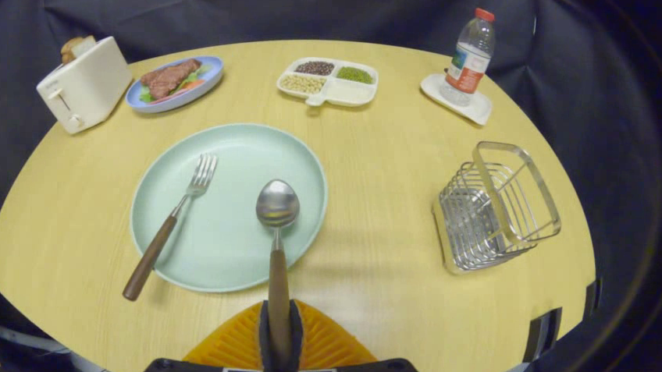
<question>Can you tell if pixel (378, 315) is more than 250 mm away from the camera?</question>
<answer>no</answer>
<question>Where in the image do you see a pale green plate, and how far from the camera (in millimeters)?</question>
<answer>(243, 149), 291 mm</answer>
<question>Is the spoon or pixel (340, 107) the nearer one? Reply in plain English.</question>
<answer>Between the spoon and pixel (340, 107), the one that comes first in depth is the spoon.</answer>
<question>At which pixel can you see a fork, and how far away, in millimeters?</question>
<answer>(170, 224), 199 mm</answer>
